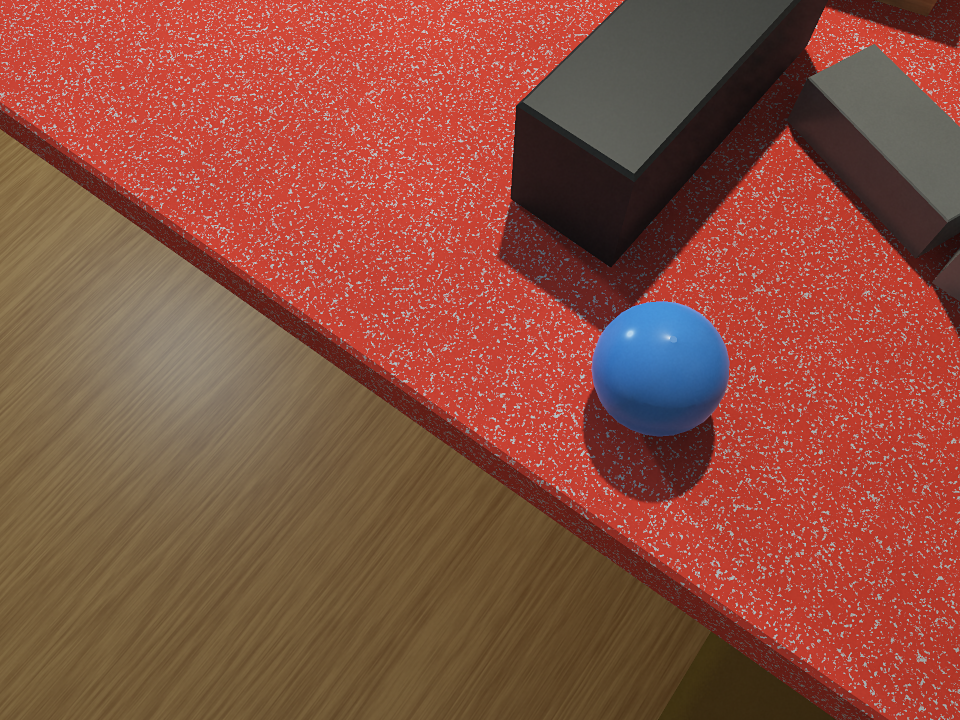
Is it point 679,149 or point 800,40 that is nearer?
point 679,149

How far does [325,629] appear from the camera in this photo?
3.793ft

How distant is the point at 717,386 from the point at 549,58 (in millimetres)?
168

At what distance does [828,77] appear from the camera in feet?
1.060

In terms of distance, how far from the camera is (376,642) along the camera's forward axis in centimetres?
115.0

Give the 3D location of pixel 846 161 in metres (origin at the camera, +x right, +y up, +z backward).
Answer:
(0.137, 0.074, -0.327)

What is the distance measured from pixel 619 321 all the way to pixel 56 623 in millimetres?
1132

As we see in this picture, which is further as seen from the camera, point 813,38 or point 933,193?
point 813,38

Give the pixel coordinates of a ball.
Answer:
(660,368)

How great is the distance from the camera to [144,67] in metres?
0.356

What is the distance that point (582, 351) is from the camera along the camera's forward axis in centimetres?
30.4

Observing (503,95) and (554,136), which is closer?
(554,136)

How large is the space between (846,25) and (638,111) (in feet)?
0.489

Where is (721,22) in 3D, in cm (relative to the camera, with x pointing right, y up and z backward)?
(8.1, 11.4, -29.4)

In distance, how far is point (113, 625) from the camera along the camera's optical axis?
1.157 meters

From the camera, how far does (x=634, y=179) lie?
269 mm

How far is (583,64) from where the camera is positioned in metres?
0.286

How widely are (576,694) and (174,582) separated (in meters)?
0.555
